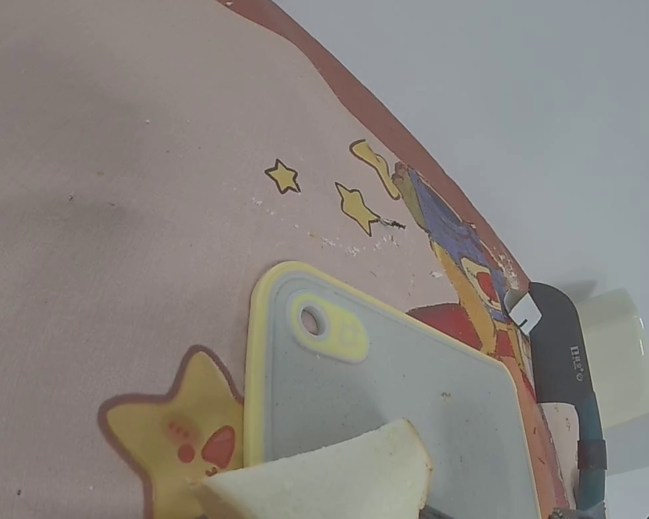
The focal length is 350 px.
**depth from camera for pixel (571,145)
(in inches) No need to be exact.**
15

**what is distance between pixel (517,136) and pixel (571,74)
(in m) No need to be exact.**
0.10

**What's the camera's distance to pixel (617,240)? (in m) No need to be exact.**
0.47

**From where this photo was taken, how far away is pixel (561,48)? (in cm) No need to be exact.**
29

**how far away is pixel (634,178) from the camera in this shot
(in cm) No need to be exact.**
38

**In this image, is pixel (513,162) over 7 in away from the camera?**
yes

